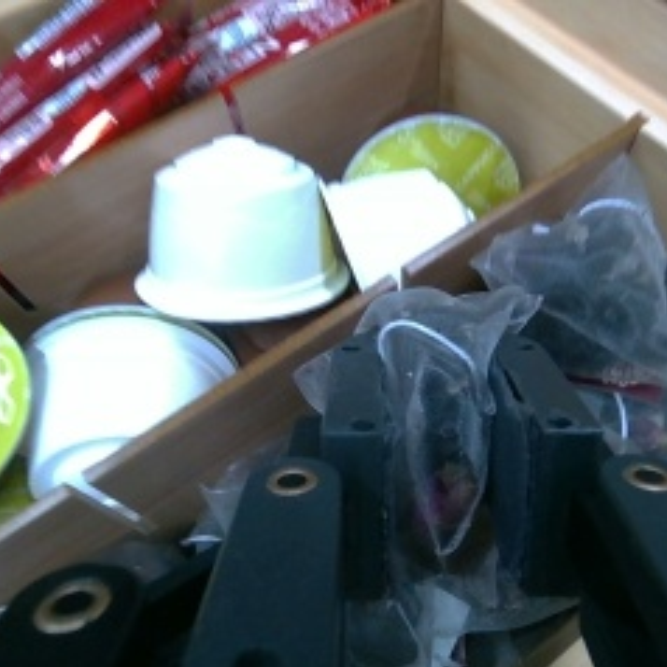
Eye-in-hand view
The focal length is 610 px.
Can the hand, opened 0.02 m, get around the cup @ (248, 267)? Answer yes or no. No
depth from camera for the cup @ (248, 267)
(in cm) About 13.5 cm
